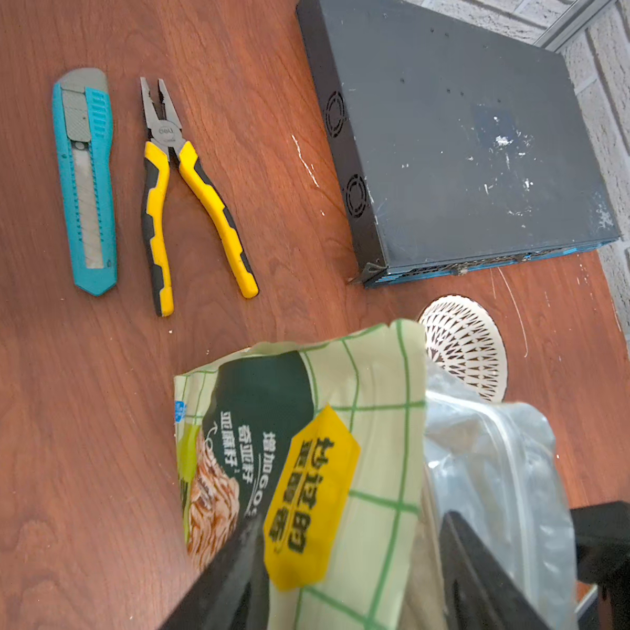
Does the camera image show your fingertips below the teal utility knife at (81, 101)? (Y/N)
Y

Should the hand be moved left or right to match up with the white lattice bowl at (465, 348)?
Right

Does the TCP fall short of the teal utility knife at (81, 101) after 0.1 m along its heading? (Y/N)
Y

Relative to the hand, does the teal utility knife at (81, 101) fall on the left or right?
Left

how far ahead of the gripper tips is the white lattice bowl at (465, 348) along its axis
0.255 m

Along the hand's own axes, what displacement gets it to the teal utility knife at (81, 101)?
Left: 0.196 m, up: 0.108 m and forward: 0.231 m

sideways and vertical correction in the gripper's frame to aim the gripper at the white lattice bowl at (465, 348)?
Right: 0.115 m and down: 0.099 m

